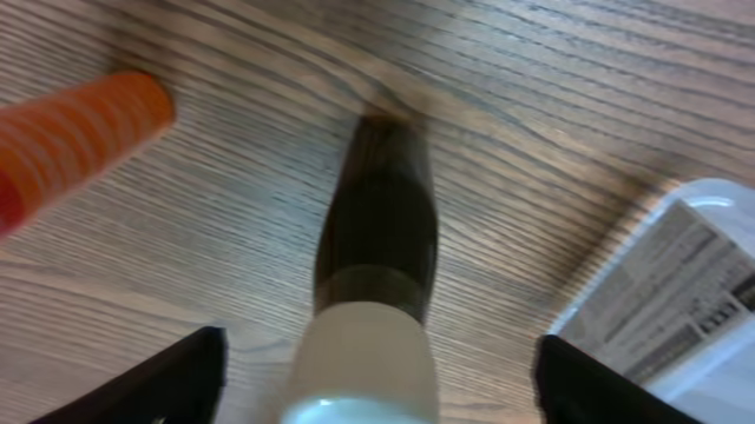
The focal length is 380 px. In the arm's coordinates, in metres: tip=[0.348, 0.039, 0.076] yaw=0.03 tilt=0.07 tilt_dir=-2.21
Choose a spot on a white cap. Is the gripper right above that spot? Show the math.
White cap: pixel (363, 358)
Where the gripper would land: (386, 197)
Gap right in the image ≈ -0.001 m
Gap up in the image ≈ 0.023 m, ignoring height (the point only appears below the landing spot because of the viewpoint)
Image right, in the arm's axes = (cos(yaw), sin(yaw)) = (cos(0.03), sin(0.03)) = (1.000, 0.030)
Image up, in the arm's axes = (-sin(yaw), cos(yaw)) = (-0.030, 1.000)
Move = gap right × image right + gap up × image up = -0.001 × (1.000, 0.030) + 0.023 × (-0.030, 1.000) = (-0.002, 0.023) m
Goal = tip + move = (0.348, 0.039) + (-0.002, 0.023) = (0.346, 0.062) m
Length of the move = √((-0.002)² + 0.023²) = 0.023 m
Lined up (within 0.02 m)? 0.023 ≥ 0.02, so no
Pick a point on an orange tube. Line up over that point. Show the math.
Orange tube: pixel (77, 134)
Where the gripper would land: (386, 197)
Gap right in the image ≈ -0.088 m
Gap up in the image ≈ 0.042 m
Image right, in the arm's axes = (cos(yaw), sin(yaw)) = (cos(0.03), sin(0.03)) = (1.000, 0.030)
Image up, in the arm's axes = (-sin(yaw), cos(yaw)) = (-0.030, 1.000)
Move = gap right × image right + gap up × image up = -0.088 × (1.000, 0.030) + 0.042 × (-0.030, 1.000) = (-0.089, 0.039) m
Goal = tip + move = (0.348, 0.039) + (-0.089, 0.039) = (0.259, 0.078) m
Length of the move = √((-0.089)² + 0.039²) = 0.097 m
Lined up before moving (within 0.02 m)? 0.097 ≥ 0.02, so no
